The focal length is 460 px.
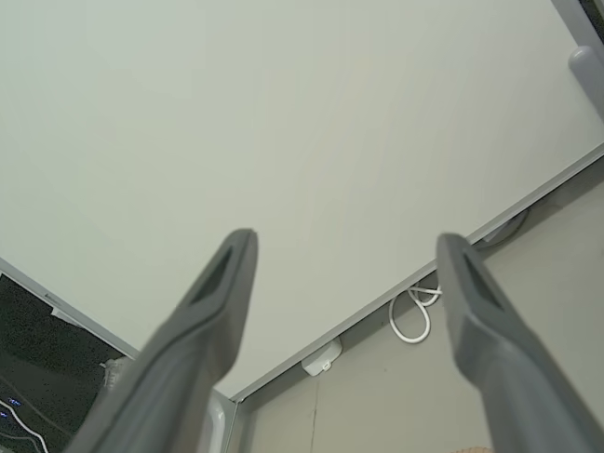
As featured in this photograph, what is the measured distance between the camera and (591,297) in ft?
2.013

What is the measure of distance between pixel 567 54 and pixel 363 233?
42.1 cm

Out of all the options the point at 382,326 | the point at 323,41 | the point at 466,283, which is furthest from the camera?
the point at 382,326

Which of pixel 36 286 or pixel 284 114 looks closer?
pixel 284 114

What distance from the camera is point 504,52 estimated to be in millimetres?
622

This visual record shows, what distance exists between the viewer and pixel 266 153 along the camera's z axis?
2.394 feet

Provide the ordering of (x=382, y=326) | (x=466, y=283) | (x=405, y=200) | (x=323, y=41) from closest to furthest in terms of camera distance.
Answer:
(x=466, y=283) → (x=323, y=41) → (x=405, y=200) → (x=382, y=326)

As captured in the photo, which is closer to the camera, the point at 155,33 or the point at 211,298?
the point at 211,298

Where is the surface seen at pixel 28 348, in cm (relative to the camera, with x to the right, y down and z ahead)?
(-96.7, 43.3, 170.7)

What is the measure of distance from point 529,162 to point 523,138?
4.5 cm

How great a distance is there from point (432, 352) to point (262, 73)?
21.25 inches

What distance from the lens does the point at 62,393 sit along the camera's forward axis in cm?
175.4

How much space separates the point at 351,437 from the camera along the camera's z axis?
0.792 metres

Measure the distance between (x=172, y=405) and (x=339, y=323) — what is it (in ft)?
2.798

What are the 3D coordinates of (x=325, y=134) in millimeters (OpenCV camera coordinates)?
(37, -144, 706)

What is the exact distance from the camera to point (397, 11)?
60.8 centimetres

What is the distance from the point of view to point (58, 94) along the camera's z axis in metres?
0.705

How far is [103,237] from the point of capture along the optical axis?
83.3 cm

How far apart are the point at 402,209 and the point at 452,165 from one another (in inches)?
4.44

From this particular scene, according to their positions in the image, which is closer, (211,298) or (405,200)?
(211,298)

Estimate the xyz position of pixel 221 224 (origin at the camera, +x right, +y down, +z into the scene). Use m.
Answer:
(-0.137, -0.004, 0.797)

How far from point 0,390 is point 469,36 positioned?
70.79 inches

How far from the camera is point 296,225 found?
2.604 ft
